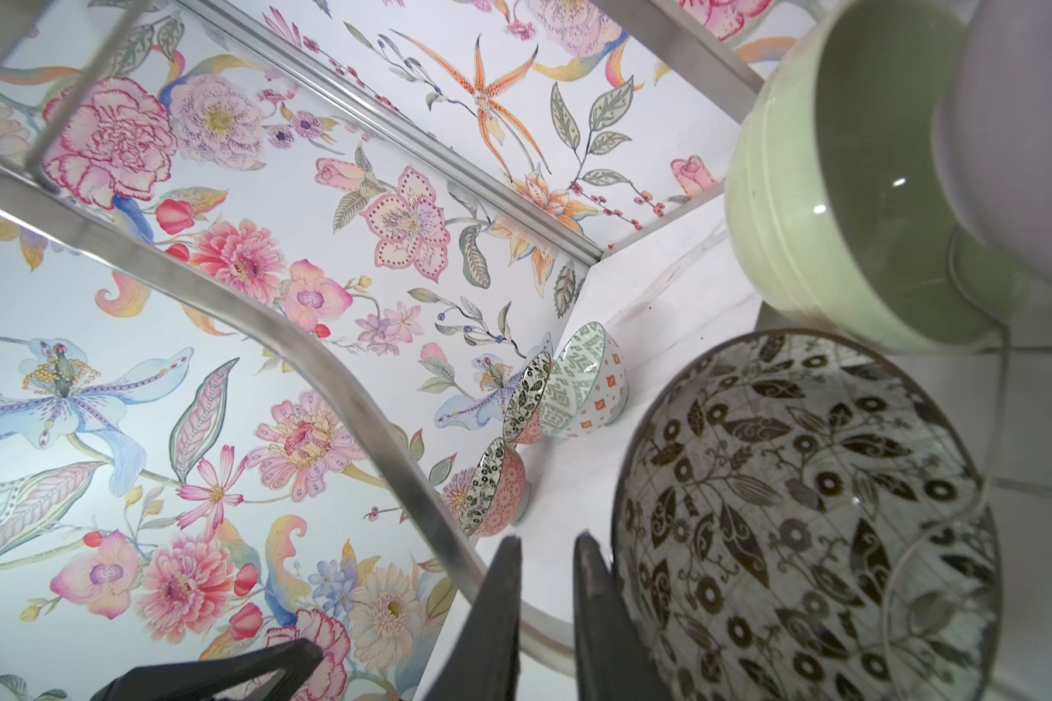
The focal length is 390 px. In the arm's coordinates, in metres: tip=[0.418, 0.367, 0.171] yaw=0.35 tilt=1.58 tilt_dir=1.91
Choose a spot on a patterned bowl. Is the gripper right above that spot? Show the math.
Patterned bowl: at (585, 412)
Going straight down, the gripper lands at: (843, 691)
Offset right in the image ~ -0.085 m
Offset up in the image ~ 0.223 m
Image right, in the arm's axes = (cos(yaw), sin(yaw)) = (cos(0.35), sin(0.35)) = (0.939, 0.343)
Image up, in the arm's axes = (-sin(yaw), cos(yaw)) = (-0.343, 0.939)
Move = offset right * image right + offset up * image up = -0.085 * (0.939, 0.343) + 0.223 * (-0.343, 0.939) = (-0.156, 0.180) m
New position = tip + move = (0.418, 0.367) + (-0.156, 0.180) = (0.262, 0.547) m
Length of the move = sqrt((-0.156)**2 + 0.180**2) = 0.238 m
Lined up (within 0.02 m)? 0.238 >= 0.02, so no
